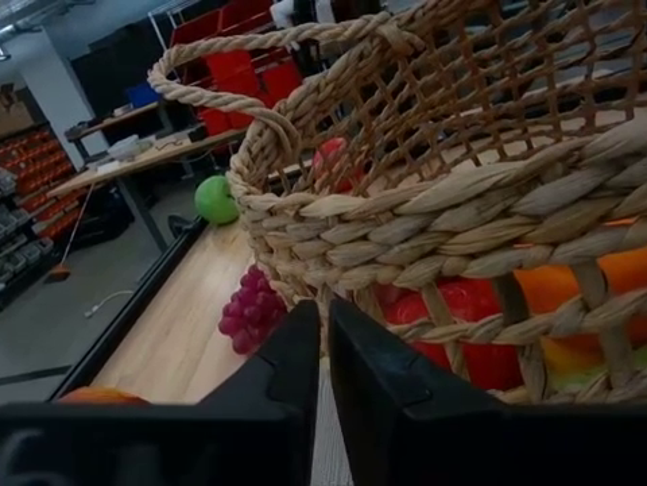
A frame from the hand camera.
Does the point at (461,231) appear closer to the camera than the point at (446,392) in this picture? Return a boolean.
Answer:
False
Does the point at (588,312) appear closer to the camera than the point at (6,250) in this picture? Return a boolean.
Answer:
True
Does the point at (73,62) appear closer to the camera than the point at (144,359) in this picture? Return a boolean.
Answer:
False
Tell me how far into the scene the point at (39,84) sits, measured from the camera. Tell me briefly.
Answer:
The z-distance from the camera to the point at (39,84) is 189.3 inches.
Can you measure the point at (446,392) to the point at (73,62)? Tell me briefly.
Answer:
Between the point at (446,392) and the point at (73,62), the distance is 237.9 inches.
